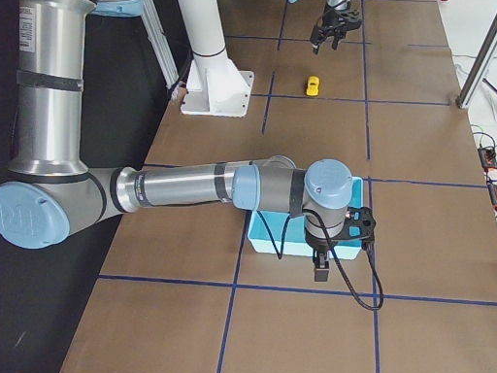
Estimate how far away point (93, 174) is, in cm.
69.7
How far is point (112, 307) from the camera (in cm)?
98.9
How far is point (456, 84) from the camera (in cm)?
151.7
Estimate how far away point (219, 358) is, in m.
0.914
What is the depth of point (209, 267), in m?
1.056
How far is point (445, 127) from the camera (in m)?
1.384
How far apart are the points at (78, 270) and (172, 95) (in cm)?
74.6
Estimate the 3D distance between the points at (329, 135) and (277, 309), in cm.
66.8
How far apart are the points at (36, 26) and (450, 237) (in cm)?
110.6
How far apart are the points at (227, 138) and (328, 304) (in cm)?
71.0
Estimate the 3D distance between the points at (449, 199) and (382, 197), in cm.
22.2
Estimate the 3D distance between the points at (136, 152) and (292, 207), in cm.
107.4
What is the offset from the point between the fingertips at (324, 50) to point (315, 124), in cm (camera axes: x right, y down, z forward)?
-3.0, 26.2, 6.3
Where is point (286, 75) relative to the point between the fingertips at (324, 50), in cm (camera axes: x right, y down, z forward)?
-15.0, 1.7, 23.5
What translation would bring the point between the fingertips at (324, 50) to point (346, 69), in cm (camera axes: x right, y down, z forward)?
11.1, -1.6, 26.0
